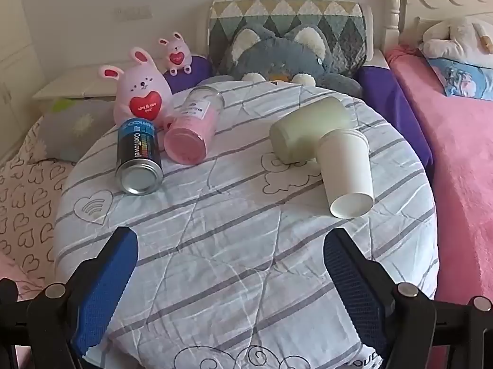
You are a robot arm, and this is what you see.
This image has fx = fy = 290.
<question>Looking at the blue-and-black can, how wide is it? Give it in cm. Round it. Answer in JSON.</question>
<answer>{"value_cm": 6}</answer>
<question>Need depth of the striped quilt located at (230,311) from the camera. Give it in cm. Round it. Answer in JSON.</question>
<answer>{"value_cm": 25}</answer>
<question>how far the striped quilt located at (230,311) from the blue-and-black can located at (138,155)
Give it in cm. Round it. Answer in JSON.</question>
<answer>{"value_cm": 22}</answer>
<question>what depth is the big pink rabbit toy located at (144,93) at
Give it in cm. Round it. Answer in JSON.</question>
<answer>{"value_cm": 48}</answer>
